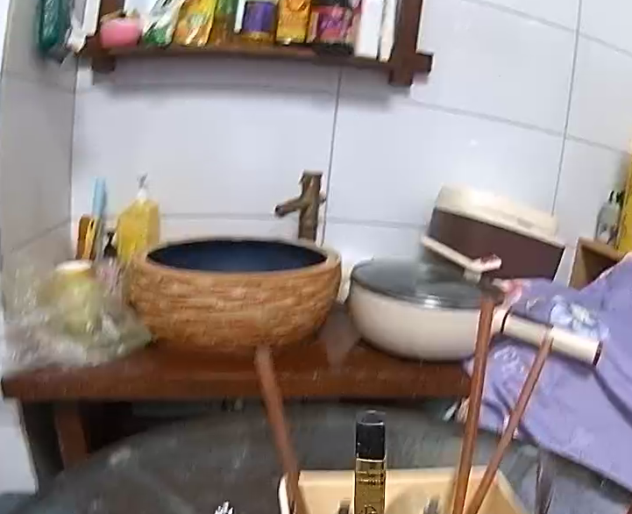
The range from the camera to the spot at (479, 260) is 99 centimeters.
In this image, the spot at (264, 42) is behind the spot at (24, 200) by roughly 20 centimeters.
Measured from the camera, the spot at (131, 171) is 118 centimeters away.
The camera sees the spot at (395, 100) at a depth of 123 centimeters.
